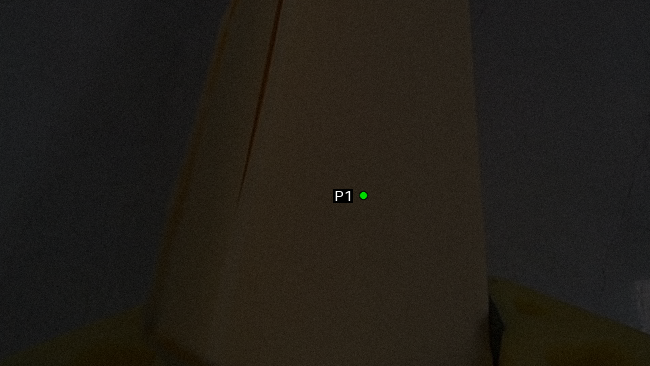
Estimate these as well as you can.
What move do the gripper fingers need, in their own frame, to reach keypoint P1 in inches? You'd move 0.1 inches right, 1.0 inches up and 0.0 inches back.
